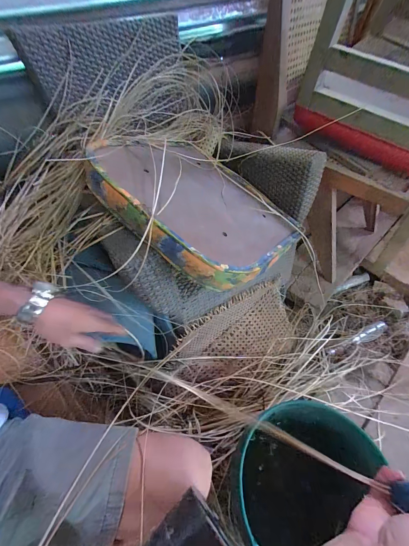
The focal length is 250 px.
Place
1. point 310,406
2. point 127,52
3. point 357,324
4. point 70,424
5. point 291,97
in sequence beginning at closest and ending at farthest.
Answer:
1. point 70,424
2. point 310,406
3. point 127,52
4. point 291,97
5. point 357,324

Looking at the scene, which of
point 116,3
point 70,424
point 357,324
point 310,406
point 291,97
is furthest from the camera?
point 357,324

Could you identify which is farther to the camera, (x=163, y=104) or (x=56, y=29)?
(x=163, y=104)

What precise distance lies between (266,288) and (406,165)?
0.521 metres

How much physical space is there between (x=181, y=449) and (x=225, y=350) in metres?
0.376

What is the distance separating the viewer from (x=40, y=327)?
38.0cm

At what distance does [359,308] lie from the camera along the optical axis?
1.102 m

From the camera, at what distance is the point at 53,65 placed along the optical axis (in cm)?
61.1

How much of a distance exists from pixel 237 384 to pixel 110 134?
767 mm

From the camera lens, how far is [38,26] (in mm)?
594

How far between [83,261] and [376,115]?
2.717 feet

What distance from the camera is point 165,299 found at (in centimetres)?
51.2

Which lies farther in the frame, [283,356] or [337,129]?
[283,356]

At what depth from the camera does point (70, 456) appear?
374mm

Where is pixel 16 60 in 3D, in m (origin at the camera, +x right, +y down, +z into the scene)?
(-0.441, -0.499, 0.581)

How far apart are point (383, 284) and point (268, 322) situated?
679 millimetres

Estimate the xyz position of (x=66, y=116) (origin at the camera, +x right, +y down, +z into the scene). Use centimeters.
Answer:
(-36.1, -40.9, 64.6)

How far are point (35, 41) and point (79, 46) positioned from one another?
0.335ft

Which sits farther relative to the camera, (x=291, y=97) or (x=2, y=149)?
(x=291, y=97)

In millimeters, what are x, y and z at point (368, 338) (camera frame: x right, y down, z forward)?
(644, 259, 973)

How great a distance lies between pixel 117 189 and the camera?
0.445 metres

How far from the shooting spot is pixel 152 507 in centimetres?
37.1

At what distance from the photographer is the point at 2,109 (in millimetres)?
606
